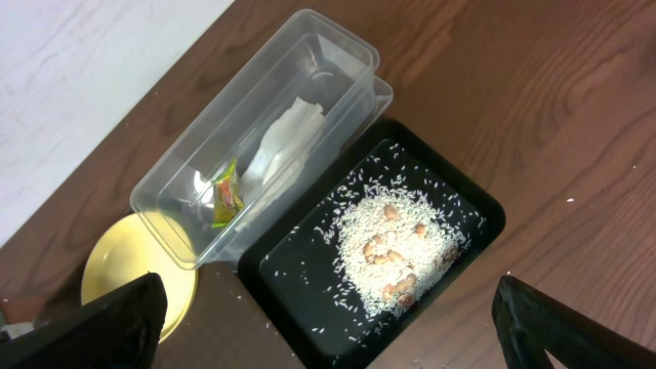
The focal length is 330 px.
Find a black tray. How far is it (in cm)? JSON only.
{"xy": [290, 251], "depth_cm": 42.9}
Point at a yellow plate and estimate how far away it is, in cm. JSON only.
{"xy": [128, 254], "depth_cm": 48.6}
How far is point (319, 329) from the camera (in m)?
0.396
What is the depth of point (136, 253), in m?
0.483
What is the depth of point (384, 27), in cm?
48.9
